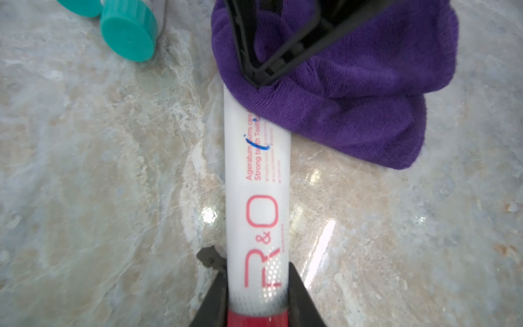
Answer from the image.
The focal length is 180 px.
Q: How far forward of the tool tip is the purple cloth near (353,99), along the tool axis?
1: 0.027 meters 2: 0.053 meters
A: 2: 0.053 meters
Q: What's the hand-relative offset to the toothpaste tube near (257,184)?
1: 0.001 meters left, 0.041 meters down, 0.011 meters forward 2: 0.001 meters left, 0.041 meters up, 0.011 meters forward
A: 2: 0.001 meters left, 0.041 meters up, 0.011 meters forward
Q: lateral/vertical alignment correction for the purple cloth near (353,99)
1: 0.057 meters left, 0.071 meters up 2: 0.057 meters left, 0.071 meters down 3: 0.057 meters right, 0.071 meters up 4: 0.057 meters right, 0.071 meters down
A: 3: 0.057 meters right, 0.071 meters up
